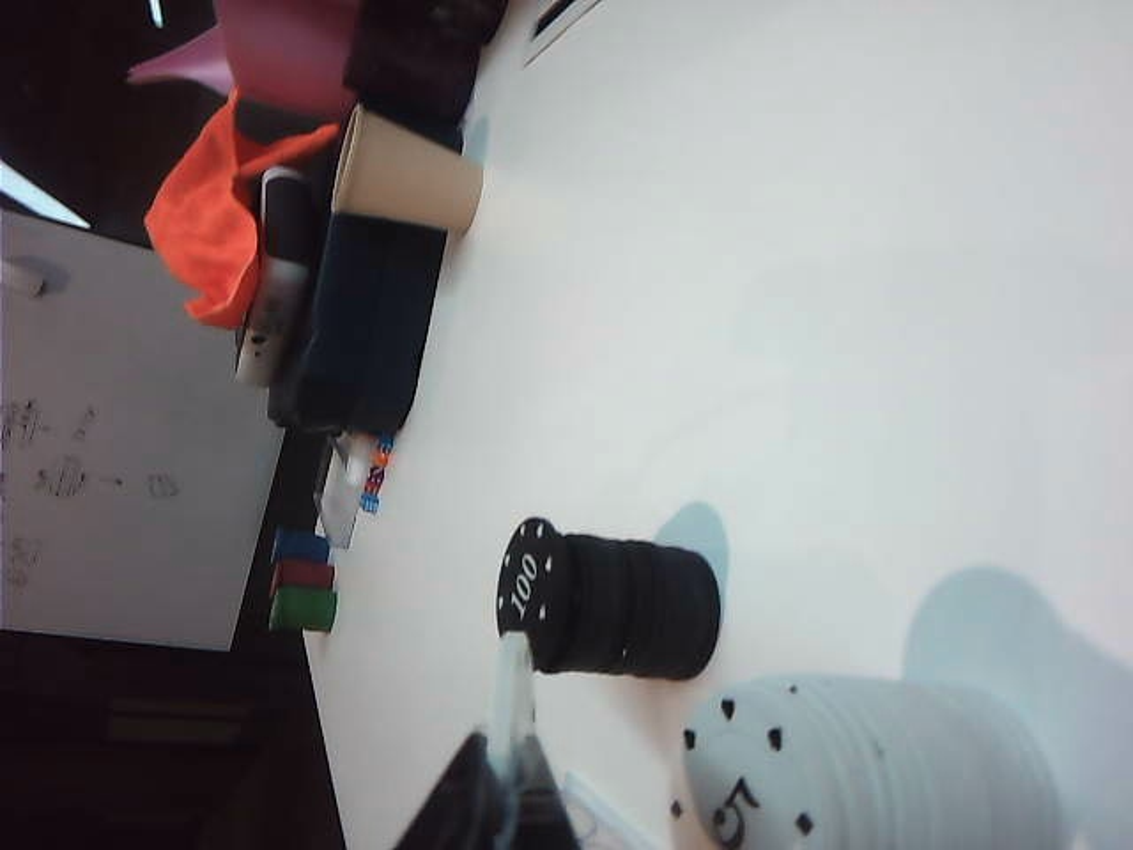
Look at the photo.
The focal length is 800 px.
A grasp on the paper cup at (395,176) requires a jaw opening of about 6 cm.
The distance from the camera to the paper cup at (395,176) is 54 cm.
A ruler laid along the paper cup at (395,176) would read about 10 cm.
